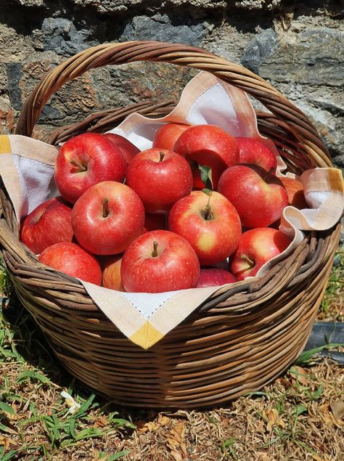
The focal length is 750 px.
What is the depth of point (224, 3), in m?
0.886
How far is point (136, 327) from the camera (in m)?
0.643
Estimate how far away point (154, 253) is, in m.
0.707
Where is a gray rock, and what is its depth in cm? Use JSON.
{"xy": [162, 30], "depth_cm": 90.9}
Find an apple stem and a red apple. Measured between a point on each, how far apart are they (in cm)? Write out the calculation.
Apple stem: pixel (208, 208), depth ≈ 75.1 cm
Red apple: pixel (160, 263), depth ≈ 69.5 cm
Offset in the image plane ≈ 7.1 cm
Depth offset = 75.1 - 69.5 = 5.6 cm
Distance = √(offset in the image plane² + depth offset²) = √(7.1² + 5.6²) = 9.0 cm
